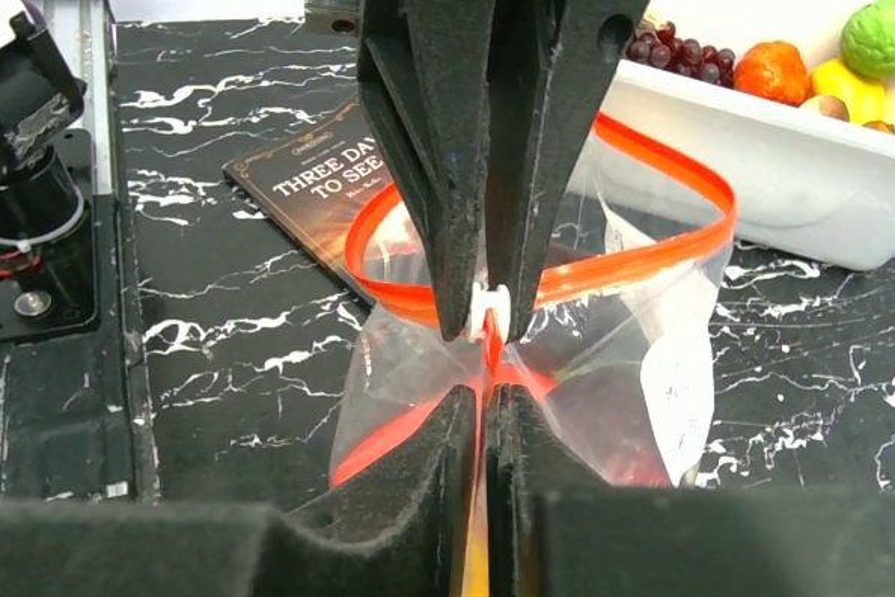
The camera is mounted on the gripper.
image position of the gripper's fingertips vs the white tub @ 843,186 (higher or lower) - Lower.
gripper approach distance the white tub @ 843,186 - 31 centimetres.
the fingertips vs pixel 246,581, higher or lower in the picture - Higher.
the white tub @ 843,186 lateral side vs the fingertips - Right.
